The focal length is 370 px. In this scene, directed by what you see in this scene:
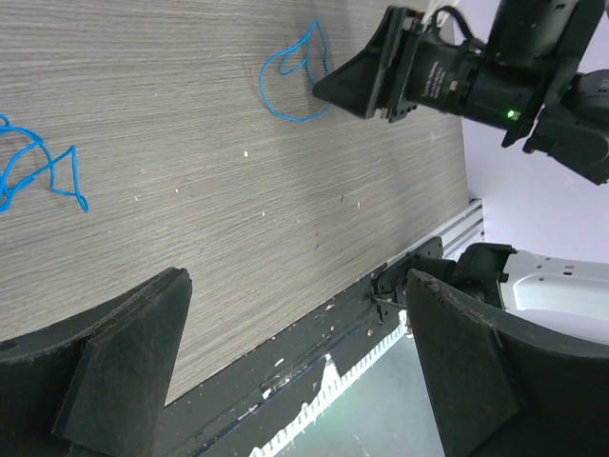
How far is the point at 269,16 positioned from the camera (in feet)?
1.228

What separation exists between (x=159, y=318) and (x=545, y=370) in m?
0.101

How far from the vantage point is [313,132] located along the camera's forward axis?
1.396 feet

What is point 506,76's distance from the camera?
31.0cm

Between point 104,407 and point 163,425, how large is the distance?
27.0 centimetres

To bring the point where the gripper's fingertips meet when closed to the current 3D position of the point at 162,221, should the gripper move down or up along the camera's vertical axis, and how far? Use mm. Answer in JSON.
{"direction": "up", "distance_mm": 26}

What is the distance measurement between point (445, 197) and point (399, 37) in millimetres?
400

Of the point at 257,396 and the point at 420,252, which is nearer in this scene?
the point at 257,396

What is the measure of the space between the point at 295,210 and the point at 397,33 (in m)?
0.196

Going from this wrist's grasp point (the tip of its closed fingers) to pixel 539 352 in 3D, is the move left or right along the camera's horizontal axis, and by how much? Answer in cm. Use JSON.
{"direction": "right", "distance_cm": 4.5}

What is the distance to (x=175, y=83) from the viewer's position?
0.308 meters

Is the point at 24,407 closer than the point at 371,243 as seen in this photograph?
Yes

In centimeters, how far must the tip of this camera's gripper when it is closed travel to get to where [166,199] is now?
19.8

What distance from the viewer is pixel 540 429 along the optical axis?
0.068 meters

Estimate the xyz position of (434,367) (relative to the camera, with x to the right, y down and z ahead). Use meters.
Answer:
(0.041, 0.043, 0.117)

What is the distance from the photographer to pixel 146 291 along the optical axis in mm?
111

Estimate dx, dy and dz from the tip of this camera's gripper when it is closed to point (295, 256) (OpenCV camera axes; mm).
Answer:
(-8, 10, 264)

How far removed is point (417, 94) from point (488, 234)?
1.810 ft

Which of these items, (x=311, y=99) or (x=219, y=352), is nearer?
(x=219, y=352)

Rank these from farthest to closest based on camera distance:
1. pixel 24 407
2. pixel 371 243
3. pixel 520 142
pixel 520 142
pixel 371 243
pixel 24 407

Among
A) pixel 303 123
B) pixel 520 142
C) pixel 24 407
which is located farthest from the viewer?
pixel 520 142

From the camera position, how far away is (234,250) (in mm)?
356

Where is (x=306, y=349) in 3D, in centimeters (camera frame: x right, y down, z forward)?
(0.2, 13.8, 43.2)

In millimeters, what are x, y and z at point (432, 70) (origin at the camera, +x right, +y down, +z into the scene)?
(114, -144, 334)

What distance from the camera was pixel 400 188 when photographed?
56.0cm

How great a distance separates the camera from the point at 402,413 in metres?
0.591

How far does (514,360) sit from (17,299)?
0.928ft
